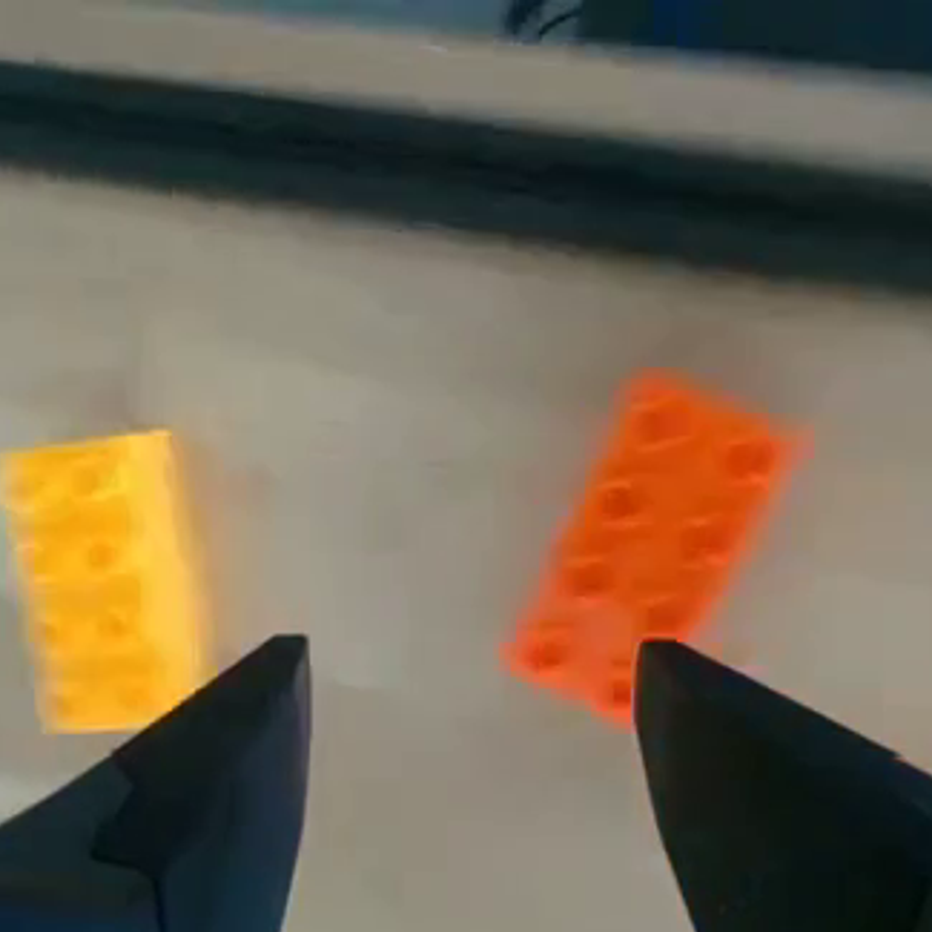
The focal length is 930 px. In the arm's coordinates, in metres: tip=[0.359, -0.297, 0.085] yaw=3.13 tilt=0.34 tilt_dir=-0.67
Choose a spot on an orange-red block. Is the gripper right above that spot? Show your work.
Orange-red block: pixel (652, 540)
Spot straight below the gripper: (551, 558)
Gap right in the picture ~ 0.019 m
Gap up in the picture ~ 0.004 m
Picture right, in the arm's axes = (cos(yaw), sin(yaw)) = (cos(3.13), sin(3.13)) = (-1.000, 0.012)
Picture up, in the arm's axes = (-sin(yaw), cos(yaw)) = (-0.012, -1.000)
Move = gap right * picture right + gap up * picture up = 0.019 * (-1.000, 0.012) + 0.004 * (-0.012, -1.000) = (-0.019, -0.004) m
Target = tip + move = (0.359, -0.297) + (-0.019, -0.004) = (0.340, -0.301) m
Distance to move = sqrt((-0.019)**2 + (-0.004)**2) = 0.019 m
Lined up (within 0.02 m)? 0.019 < 0.02, so yes
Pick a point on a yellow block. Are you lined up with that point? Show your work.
Yellow block: pixel (101, 577)
Spot straight below the gripper: (551, 558)
Gap right in the picture ~ -0.095 m
Gap up in the picture ~ -0.008 m
Picture right, in the arm's axes = (cos(yaw), sin(yaw)) = (cos(3.13), sin(3.13)) = (-1.000, 0.012)
Picture up, in the arm's axes = (-sin(yaw), cos(yaw)) = (-0.012, -1.000)
Move = gap right * picture right + gap up * picture up = -0.095 * (-1.000, 0.012) + (-0.008) * (-0.012, -1.000) = (0.095, 0.007) m
Target = tip + move = (0.359, -0.297) + (0.095, 0.007) = (0.454, -0.290) m
Distance to move = sqrt(0.095**2 + 0.007**2) = 0.095 m
Lined up (within 0.02 m)? 0.095 >= 0.02, so no
